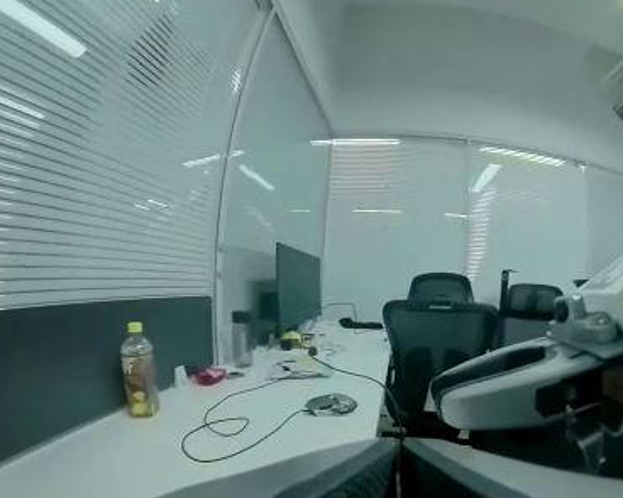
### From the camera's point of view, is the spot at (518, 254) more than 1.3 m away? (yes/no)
Yes.

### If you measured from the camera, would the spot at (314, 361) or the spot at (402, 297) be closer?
The spot at (314, 361).

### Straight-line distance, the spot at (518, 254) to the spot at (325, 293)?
1.65 m.

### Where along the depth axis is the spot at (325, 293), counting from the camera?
2.11 m.

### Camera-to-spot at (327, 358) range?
0.97 m.

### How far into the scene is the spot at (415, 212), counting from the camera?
1.98 m.

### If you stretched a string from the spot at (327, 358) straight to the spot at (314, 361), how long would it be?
0.10 m.

